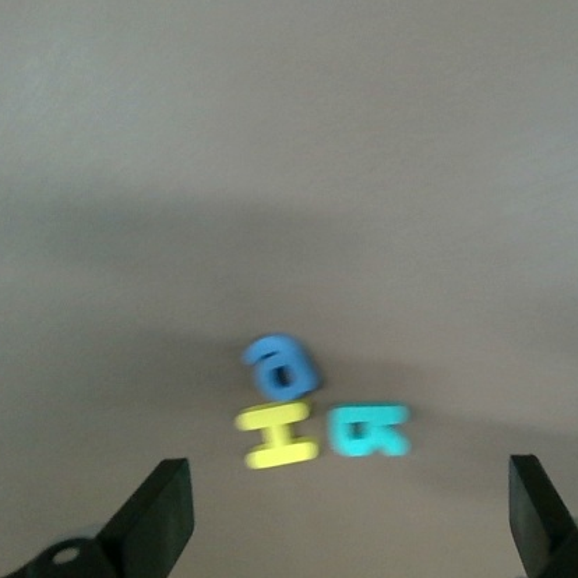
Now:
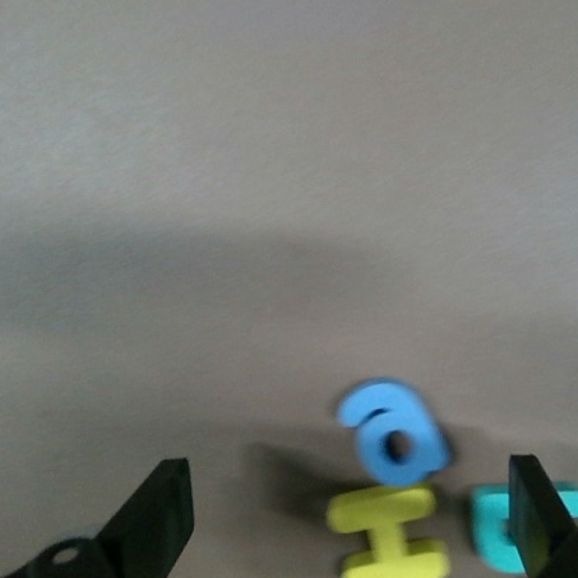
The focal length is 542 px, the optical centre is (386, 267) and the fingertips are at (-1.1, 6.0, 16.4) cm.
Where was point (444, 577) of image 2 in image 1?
[314, 458]
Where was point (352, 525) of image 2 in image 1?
[253, 425]
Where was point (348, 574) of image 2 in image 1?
[249, 456]
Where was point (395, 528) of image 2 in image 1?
[282, 427]
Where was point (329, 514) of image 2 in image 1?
[237, 418]
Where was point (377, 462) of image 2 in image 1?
[267, 386]
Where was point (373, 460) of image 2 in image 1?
[264, 384]
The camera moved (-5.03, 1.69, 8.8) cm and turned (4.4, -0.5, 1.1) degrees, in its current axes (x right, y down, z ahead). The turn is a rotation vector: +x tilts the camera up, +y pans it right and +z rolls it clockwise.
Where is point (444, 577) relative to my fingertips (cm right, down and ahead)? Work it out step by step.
Match in image 1: (314, 458)
Lens distortion: small
With the camera's turn undone = (314, 458) rotated by (-4.4, 0.5, -1.1) degrees = (321, 507)
Parallax in x = 321 − 444 = -123 px
Pixels from centre = 321 − 386 = -65 px
Depth = (focal length × move right − pixels from centre × move ahead) / parallax = (542 × (-5.03) − (-65) × 8.8) / (-123) = (-2726.26 − (-572)) / (-123) = -2154.26 / (-123) = 17.5 cm
Right of the camera = (x − centre x) × depth / focal length = (444 − 386) × 17.5 / 542 = 1.9 cm
Down from the camera = (y − centre y) × depth / focal length = (577 − 267) × 17.5 / 542 = 10.0 cm
From the fingertips = (right, down, depth) − fingertips = (1.9, 10.0, 17.5) − (-1.1, 6.0, 16.4) = (3.0, 4.0, 1.1) cm
Is that point where the fingertips would close? no
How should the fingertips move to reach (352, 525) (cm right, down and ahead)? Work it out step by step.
Match in image 1: (253, 425)
Lens distortion: small
With the camera's turn undone = (253, 425) rotated by (-4.4, 0.5, -1.1) degrees = (258, 473)
Parallax in x = 258 − 352 = -94 px
Pixels from centre = 258 − 386 = -128 px
Depth = (focal length × move right − pixels from centre × move ahead) / parallax = (542 × (-5.03) − (-128) × 8.8) / (-94) = (-2726.26 − (-1126.4)) / (-94) = -1599.86 / (-94) = 17.0 cm
Right of the camera = (x − centre x) × depth / focal length = (352 − 386) × 17.0 / 542 = -1.1 cm
Down from the camera = (y − centre y) × depth / focal length = (525 − 267) × 17.0 / 542 = 8.1 cm
From the fingertips = (right, down, depth) − fingertips = (-1.1, 8.1, 17.0) − (-1.1, 6.0, 16.4) = (0.0, 2.1, 0.6) cm
Is that point where the fingertips would close? no
